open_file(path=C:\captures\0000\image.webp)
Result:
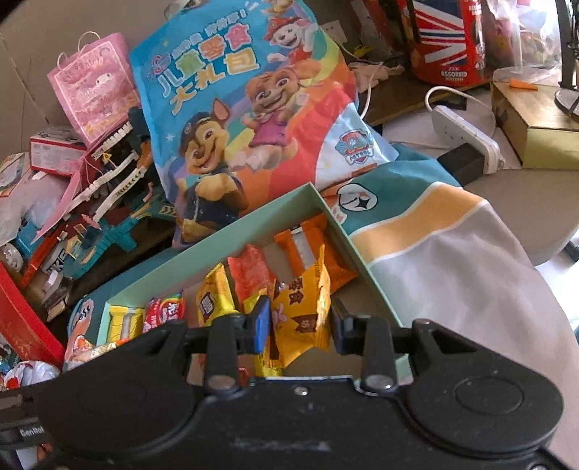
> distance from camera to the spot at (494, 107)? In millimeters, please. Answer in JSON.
{"answer_mm": 385}
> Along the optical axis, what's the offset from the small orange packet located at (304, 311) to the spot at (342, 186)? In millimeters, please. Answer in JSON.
{"answer_mm": 229}
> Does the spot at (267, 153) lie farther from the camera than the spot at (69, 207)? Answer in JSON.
{"answer": false}
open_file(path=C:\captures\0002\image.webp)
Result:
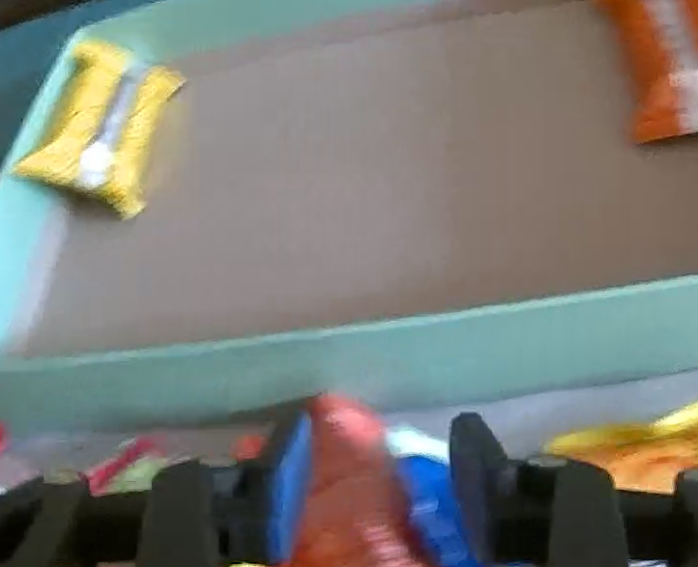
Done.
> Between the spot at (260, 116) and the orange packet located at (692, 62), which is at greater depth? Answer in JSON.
{"answer": "spot at (260, 116)"}
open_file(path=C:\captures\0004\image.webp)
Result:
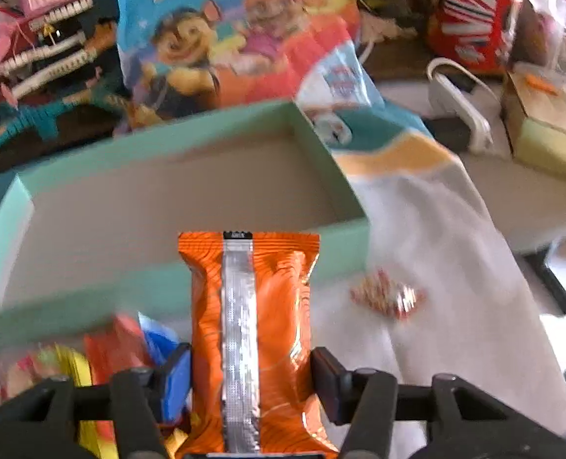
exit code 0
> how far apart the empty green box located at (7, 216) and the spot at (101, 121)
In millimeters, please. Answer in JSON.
{"answer_mm": 269}
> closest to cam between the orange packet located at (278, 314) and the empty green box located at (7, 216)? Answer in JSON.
{"answer": "orange packet"}
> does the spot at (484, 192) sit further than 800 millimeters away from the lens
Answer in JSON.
{"answer": false}
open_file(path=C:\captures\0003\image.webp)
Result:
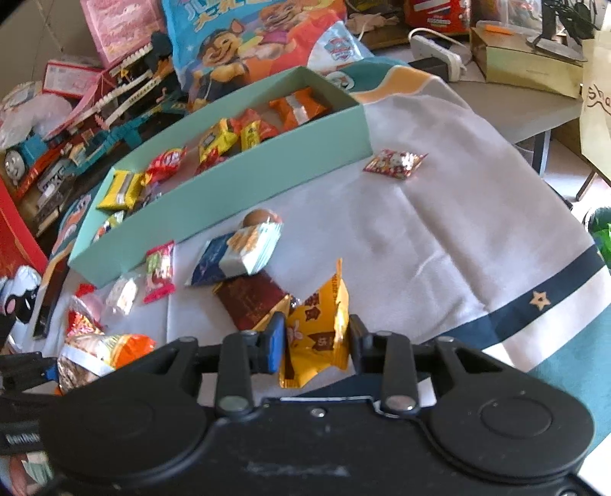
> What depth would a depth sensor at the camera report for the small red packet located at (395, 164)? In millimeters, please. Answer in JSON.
{"answer_mm": 241}
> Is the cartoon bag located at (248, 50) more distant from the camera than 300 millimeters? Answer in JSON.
{"answer": true}
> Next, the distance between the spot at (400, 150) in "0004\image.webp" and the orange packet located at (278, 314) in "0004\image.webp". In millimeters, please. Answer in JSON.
{"answer_mm": 351}
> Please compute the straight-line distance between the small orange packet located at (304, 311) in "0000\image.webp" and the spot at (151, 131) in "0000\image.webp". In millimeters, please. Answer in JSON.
{"answer_mm": 502}
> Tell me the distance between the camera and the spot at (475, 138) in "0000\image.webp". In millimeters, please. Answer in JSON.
{"answer_mm": 305}
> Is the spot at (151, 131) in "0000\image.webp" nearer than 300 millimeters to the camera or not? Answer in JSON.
{"answer": false}
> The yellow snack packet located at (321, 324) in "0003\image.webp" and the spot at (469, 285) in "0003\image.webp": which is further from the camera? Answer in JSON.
{"answer": "spot at (469, 285) in \"0003\\image.webp\""}
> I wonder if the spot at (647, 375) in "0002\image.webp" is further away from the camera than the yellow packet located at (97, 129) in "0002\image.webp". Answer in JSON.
{"answer": false}
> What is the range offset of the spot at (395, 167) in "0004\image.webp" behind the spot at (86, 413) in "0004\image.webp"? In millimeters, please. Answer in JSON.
{"answer_mm": 334}
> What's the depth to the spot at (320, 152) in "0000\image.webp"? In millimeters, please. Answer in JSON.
{"answer_mm": 343}
